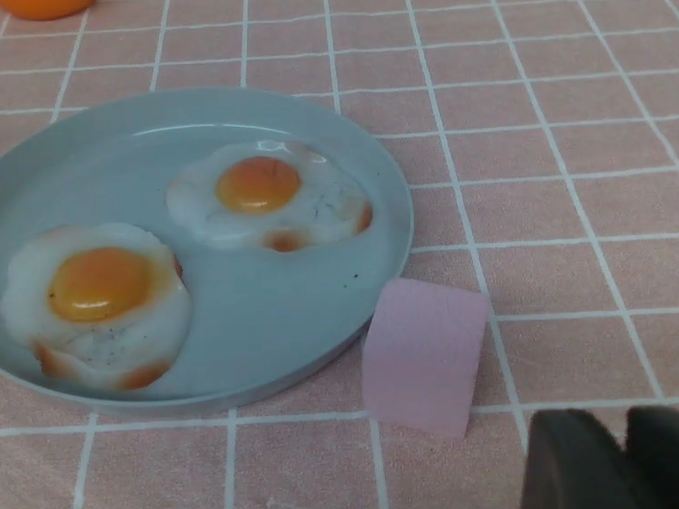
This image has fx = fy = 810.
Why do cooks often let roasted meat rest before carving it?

Resting helps the meat hold on to its juices when it is cut.

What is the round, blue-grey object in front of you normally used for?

It is normally used for holding or serving food.

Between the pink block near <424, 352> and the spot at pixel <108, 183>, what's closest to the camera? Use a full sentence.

Out of the pink block near <424, 352> and the spot at pixel <108, 183>, closest to the camera is the pink block near <424, 352>.

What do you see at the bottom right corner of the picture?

Dark gripper fingertips

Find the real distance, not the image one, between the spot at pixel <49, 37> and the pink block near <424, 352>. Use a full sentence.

Measured in 3D, the distance from the spot at pixel <49, 37> to the pink block near <424, 352> is 0.327 m.

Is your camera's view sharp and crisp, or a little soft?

The view is a little soft, with fine details slightly blurred.

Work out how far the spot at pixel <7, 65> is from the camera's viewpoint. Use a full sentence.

The distance from the camera to the spot at pixel <7, 65> is 0.443 m.

